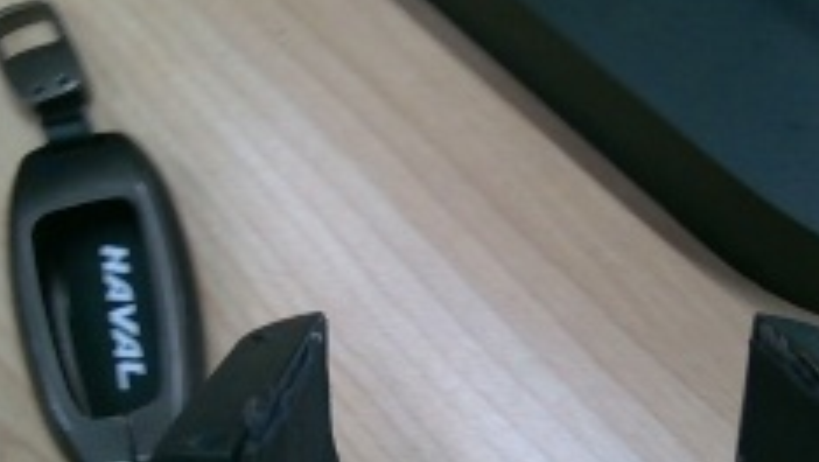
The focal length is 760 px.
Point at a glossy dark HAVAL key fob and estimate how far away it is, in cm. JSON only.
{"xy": [99, 260], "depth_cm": 18.2}
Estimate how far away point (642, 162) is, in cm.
20.7
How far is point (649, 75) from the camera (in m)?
0.230
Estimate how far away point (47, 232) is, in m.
0.184
